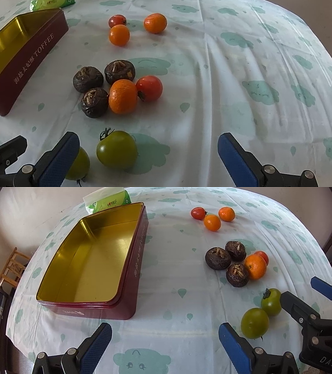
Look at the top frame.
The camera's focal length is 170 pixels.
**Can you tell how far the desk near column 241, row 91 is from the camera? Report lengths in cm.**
Looks like 20.3 cm.

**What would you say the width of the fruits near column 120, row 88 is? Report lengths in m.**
Just about 0.029 m.

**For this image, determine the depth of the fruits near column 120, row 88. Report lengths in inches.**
Roughly 6.5 in.

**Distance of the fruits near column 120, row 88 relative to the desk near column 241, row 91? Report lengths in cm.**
Looks like 16.1 cm.

